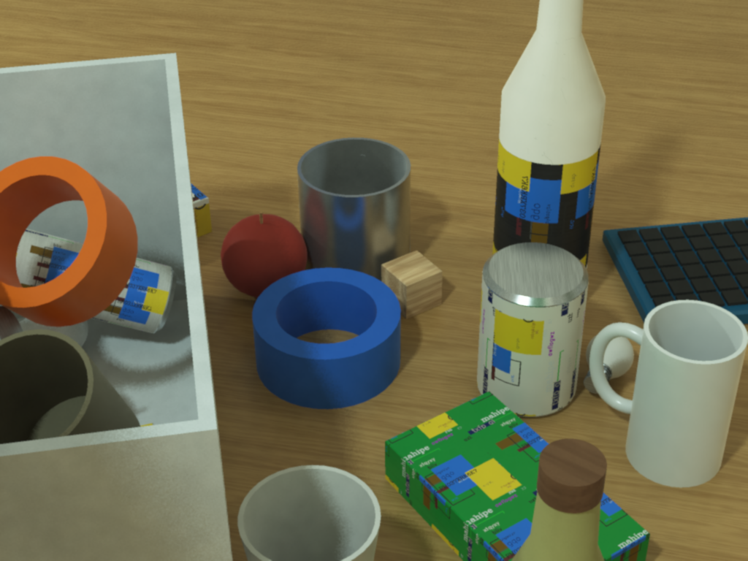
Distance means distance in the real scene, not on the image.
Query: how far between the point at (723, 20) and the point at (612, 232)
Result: around 48.8cm
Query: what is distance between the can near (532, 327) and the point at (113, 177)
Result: around 33.7cm
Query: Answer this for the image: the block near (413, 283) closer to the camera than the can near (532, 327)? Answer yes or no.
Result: no
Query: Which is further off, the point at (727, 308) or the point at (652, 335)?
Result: the point at (727, 308)
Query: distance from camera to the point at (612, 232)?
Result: around 108.9cm
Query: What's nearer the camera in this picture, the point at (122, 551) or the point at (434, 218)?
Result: the point at (122, 551)
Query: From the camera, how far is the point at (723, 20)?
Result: around 145.4cm
